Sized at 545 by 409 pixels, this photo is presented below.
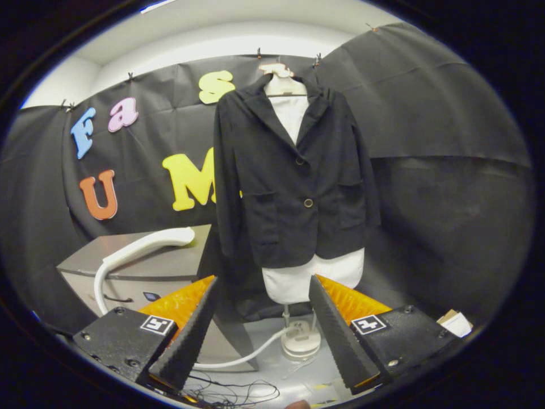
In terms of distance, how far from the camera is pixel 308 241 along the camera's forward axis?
1.620 feet

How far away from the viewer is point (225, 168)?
50.7cm

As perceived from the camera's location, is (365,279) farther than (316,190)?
Yes

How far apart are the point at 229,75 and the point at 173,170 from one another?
0.67 metres

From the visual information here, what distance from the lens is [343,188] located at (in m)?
0.51

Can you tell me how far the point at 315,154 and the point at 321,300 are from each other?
0.45 metres

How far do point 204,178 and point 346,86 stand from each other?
2.938 feet

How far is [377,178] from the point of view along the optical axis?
27.68 inches

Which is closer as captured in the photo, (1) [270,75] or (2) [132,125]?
(1) [270,75]

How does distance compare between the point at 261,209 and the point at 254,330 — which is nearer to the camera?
the point at 261,209

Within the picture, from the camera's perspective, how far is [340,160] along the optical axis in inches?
19.54

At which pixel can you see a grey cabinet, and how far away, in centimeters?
(148, 267), 32.3 centimeters

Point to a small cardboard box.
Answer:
[455,322]

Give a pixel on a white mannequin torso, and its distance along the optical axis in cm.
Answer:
[289, 283], 50.1 cm

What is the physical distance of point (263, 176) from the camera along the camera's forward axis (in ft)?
1.55

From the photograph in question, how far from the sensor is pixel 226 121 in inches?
18.55

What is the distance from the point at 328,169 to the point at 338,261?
32.2 centimetres

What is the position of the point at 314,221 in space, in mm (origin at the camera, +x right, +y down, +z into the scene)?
(115, 53, 495)

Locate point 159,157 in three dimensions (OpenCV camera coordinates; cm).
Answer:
(-54.7, -26.5, 74.2)

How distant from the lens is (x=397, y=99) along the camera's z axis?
1.451 feet

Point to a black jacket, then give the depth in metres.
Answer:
(290, 176), 0.474 metres
